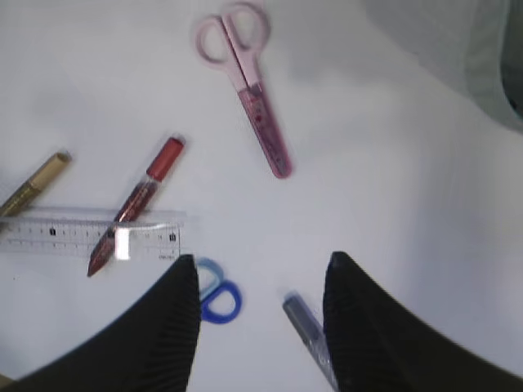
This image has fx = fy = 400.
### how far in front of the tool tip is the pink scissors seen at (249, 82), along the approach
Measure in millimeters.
187mm

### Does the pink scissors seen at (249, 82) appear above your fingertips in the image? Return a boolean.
True

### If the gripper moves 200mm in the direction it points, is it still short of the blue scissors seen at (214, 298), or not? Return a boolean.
False

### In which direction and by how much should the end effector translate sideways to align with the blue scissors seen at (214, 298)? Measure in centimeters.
Left: 3.2cm

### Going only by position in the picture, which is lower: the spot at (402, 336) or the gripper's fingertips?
The spot at (402, 336)

